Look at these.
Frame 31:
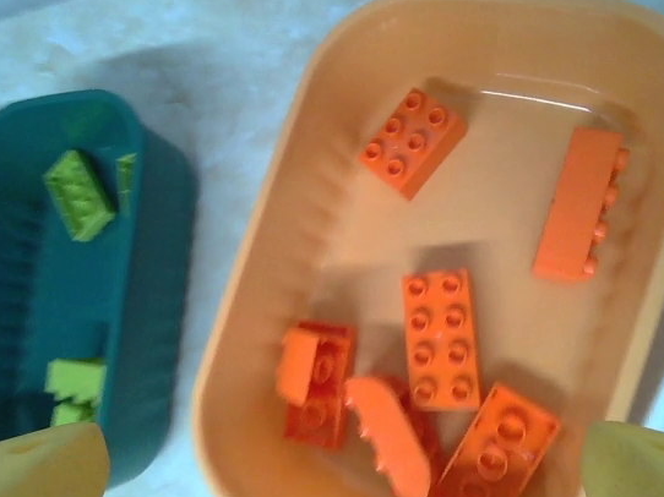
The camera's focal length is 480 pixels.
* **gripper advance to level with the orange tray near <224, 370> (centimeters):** 11
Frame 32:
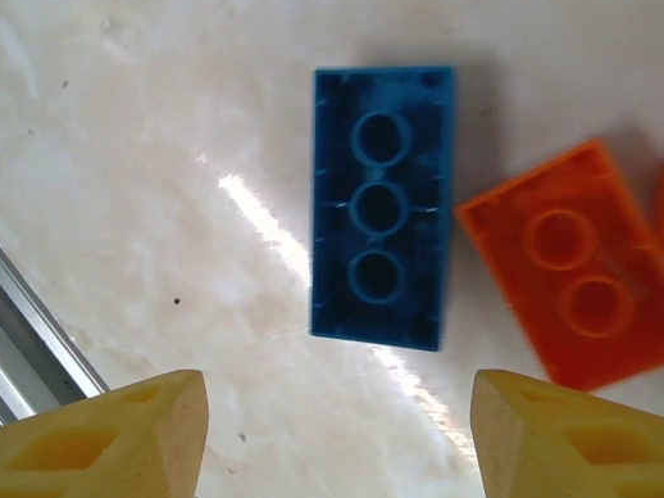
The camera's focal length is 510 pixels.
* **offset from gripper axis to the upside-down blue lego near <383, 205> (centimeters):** 1 right, then 2 up
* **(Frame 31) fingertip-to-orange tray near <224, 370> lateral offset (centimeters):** 5 left
